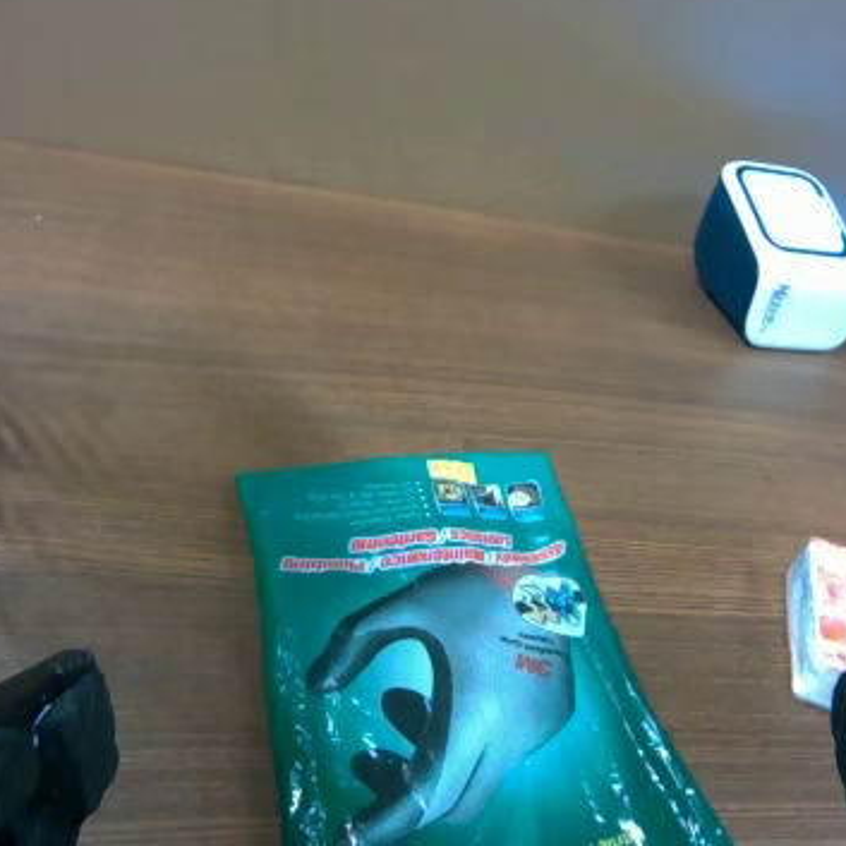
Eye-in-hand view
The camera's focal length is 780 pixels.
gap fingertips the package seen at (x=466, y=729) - 16 cm.
